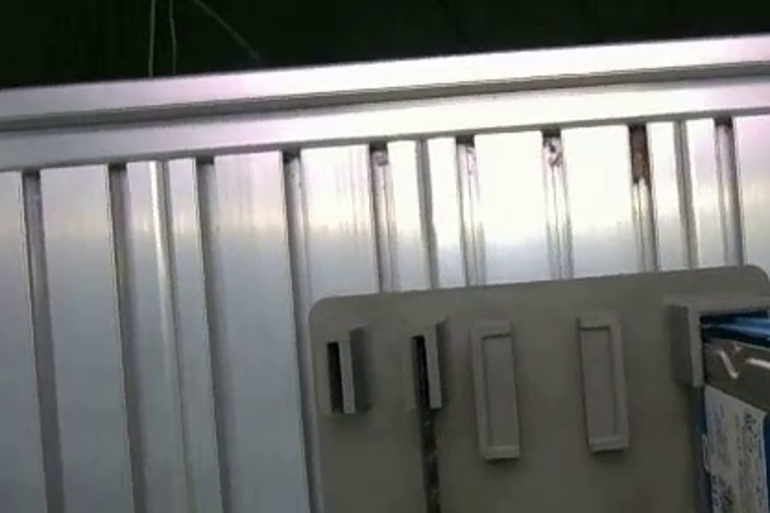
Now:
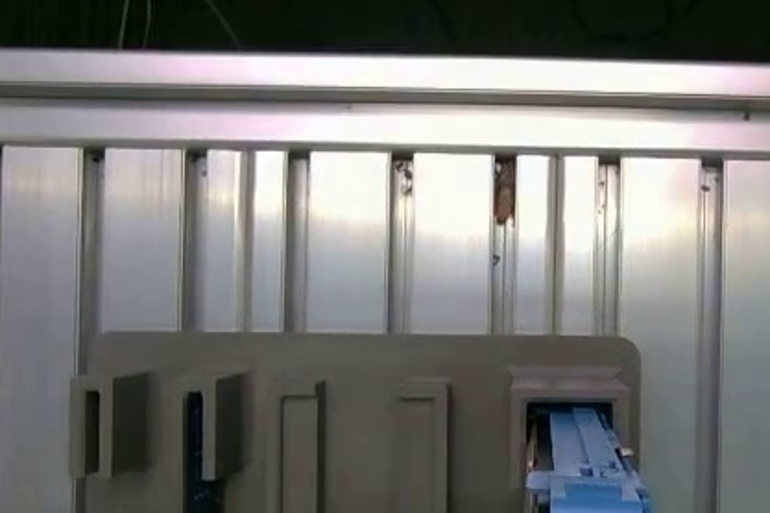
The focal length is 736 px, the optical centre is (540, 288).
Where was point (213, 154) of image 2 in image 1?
[392, 145]
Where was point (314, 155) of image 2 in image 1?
[478, 139]
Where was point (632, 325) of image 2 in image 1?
[756, 255]
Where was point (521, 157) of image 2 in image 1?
[650, 125]
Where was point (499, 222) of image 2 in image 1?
[635, 180]
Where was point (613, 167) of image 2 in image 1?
[725, 126]
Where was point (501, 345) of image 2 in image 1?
[656, 280]
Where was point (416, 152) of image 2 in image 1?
[562, 128]
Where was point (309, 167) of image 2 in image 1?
[473, 149]
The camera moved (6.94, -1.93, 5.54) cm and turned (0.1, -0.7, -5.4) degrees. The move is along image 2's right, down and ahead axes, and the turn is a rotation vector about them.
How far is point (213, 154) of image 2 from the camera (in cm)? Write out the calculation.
Match in image 1: (392, 145)
Lens distortion: small
With the camera's turn undone = (392, 145) rotated by (-0.1, 0.7, 5.4) degrees = (415, 134)
Shift in x = 415 - 213 = 202 px
Pixels from centre = 415 - 540 = -125 px
Depth = (focal length * move right - pixels from centre * move ahead) / shift = (736 * 6.94 - (-125) * 5.54) / 202 = (5107.84 - (-692.5)) / 202 = 5800.34 / 202 = 28.7 cm
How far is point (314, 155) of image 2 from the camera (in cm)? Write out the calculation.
Match in image 1: (478, 139)
Lens distortion: small
With the camera's turn undone = (478, 139) rotated by (-0.1, 0.7, 5.4) degrees = (501, 136)
Shift in x = 501 - 314 = 187 px
Pixels from centre = 501 - 540 = -39 px
Depth = (focal length * move right - pixels from centre * move ahead) / shift = (736 * 6.94 - (-39) * 5.54) / 187 = (5107.84 - (-216.06)) / 187 = 5323.9 / 187 = 28.5 cm
